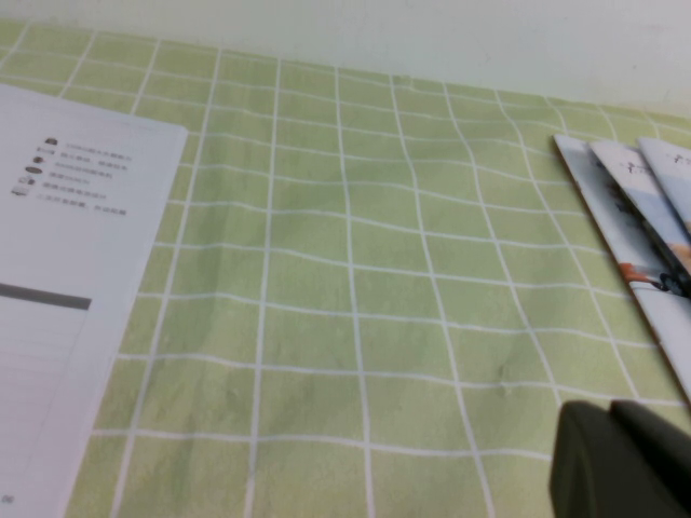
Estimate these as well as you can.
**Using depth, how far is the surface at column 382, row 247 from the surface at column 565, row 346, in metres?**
0.118 m

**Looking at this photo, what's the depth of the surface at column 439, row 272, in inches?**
15.3 in

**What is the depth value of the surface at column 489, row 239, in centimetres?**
42.9 cm

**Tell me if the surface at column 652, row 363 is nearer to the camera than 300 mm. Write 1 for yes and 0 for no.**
0

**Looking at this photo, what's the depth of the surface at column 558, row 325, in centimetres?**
37.8 cm

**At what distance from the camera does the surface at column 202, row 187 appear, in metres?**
0.398 m

